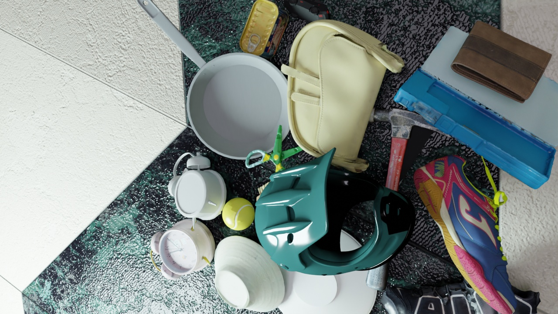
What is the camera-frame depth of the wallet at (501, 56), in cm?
60.6
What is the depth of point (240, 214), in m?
0.774
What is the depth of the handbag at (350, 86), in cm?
67.9
